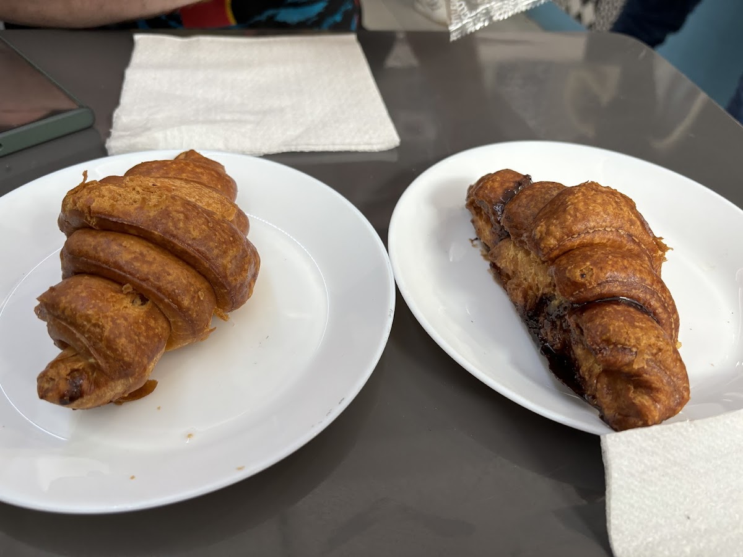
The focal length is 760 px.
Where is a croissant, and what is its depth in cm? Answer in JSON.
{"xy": [587, 292], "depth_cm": 30.8}
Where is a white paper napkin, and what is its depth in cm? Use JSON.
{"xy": [251, 96], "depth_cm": 47.5}
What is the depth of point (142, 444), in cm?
29.0
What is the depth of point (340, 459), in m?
0.30
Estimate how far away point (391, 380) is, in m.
0.33
